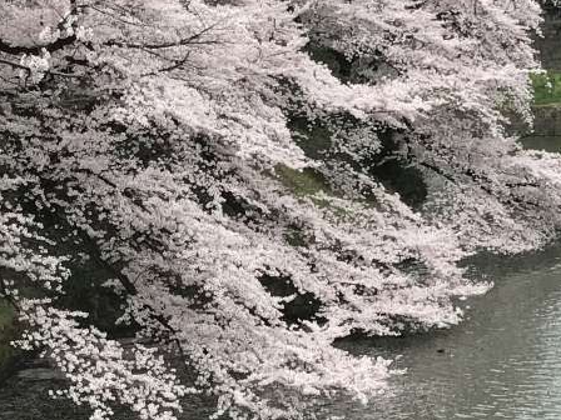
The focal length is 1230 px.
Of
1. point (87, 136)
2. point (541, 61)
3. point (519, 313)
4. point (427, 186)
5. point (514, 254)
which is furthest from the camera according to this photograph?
point (541, 61)

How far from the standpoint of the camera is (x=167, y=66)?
15497 millimetres

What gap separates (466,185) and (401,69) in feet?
10.5

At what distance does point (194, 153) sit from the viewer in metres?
18.0

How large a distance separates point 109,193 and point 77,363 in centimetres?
240

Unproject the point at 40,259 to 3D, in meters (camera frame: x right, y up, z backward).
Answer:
(-2.99, -0.62, -15.29)

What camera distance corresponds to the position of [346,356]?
59.2 ft

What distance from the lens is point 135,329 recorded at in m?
20.5

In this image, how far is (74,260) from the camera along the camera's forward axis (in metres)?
20.7

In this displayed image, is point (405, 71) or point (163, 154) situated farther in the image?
point (405, 71)

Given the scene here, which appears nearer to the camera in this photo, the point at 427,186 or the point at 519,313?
the point at 519,313

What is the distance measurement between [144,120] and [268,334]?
3838 millimetres

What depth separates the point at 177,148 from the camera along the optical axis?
18064 mm

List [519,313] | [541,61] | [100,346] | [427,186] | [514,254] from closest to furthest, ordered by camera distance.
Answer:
[100,346]
[519,313]
[514,254]
[427,186]
[541,61]

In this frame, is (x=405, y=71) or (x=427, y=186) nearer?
(x=405, y=71)

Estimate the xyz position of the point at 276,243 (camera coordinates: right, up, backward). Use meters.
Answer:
(-0.07, -0.53, -19.78)

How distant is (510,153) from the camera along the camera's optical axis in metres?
32.7

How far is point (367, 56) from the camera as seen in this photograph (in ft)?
98.5

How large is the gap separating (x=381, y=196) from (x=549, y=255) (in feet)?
18.1

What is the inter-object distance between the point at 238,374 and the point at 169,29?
507 centimetres

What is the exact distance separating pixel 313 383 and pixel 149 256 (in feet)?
9.54

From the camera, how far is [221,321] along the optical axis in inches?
681

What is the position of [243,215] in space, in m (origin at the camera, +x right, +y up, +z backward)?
(-0.60, -0.09, -20.19)
